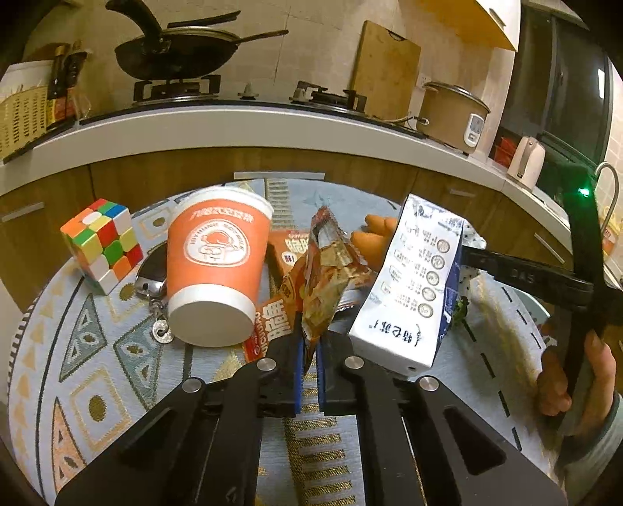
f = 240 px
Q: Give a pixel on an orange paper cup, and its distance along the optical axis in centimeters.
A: (218,265), 12.6cm
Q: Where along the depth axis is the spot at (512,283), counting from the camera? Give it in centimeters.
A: 12.0cm
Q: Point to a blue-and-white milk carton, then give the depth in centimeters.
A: (409,288), 14.1cm
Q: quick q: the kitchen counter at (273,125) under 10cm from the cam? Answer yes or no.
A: no
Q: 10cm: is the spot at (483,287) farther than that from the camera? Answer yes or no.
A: yes
